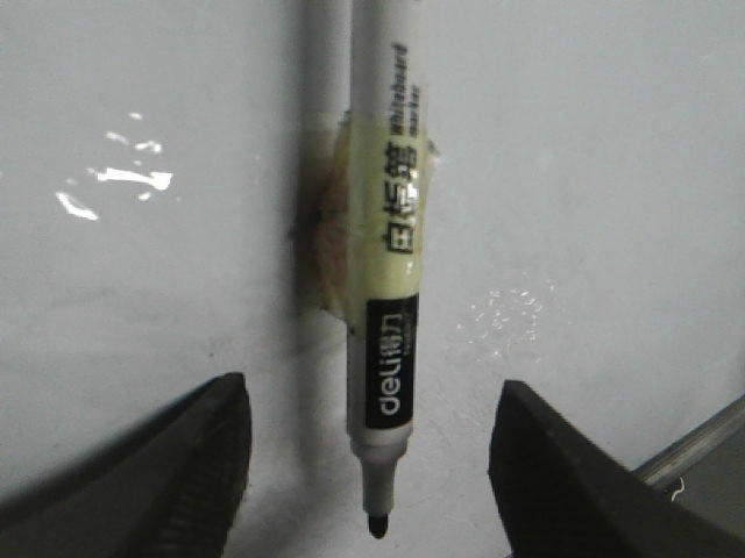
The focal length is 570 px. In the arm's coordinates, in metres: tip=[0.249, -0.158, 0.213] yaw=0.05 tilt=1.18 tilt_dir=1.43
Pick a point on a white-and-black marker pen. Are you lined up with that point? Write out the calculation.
White-and-black marker pen: at (387, 292)
Going straight down, the gripper lands at: (366, 423)
Error right in the image ≈ -0.006 m (as if seen from straight overhead; perspective puts the point's pixel right of the landing spot)
Error up in the image ≈ 0.016 m
Image right, in the arm's axes = (cos(yaw), sin(yaw)) = (cos(0.05), sin(0.05)) = (0.999, 0.050)
Image up, in the arm's axes = (-sin(yaw), cos(yaw)) = (-0.050, 0.999)
Move = error right × image right + error up × image up = -0.006 × (0.999, 0.050) + 0.016 × (-0.050, 0.999) = (-0.007, 0.016) m
Goal = tip + move = (0.249, -0.158) + (-0.007, 0.016) = (0.242, -0.142) m
Length of the move = √((-0.007)² + 0.016²) = 0.017 m
Lined up (within 0.02 m)? 0.017 < 0.02, so yes
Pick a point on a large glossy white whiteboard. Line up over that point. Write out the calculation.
Large glossy white whiteboard: at (605, 152)
Going straight down, the gripper lands at: (366, 423)
Error right in the image ≈ 0.069 m
Error up in the image ≈ 0.098 m
Image right, in the arm's axes = (cos(yaw), sin(yaw)) = (cos(0.05), sin(0.05)) = (0.999, 0.050)
Image up, in the arm's axes = (-sin(yaw), cos(yaw)) = (-0.050, 0.999)
Move = error right × image right + error up × image up = 0.069 × (0.999, 0.050) + 0.098 × (-0.050, 0.999) = (0.064, 0.101) m
Goal = tip + move = (0.249, -0.158) + (0.064, 0.101) = (0.313, -0.057) m
Length of the move = √(0.064² + 0.101²) = 0.120 m
Lined up before moving (within 0.02 m)? 0.120 ≥ 0.02, so no
